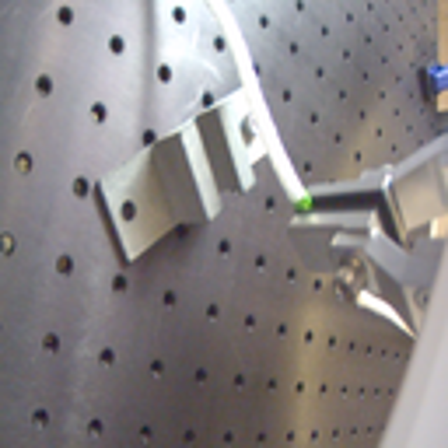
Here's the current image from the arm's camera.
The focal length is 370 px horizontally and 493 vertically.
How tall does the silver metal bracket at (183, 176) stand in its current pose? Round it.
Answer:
1 inch.
